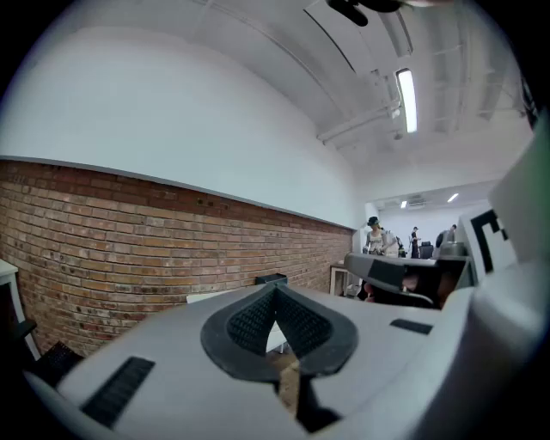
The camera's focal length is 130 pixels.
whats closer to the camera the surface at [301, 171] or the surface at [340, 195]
The surface at [301, 171]

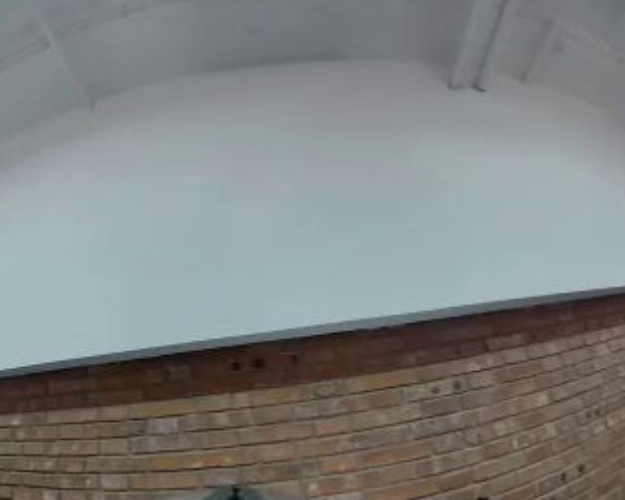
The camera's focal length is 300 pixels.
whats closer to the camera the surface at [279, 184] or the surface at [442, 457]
The surface at [442, 457]

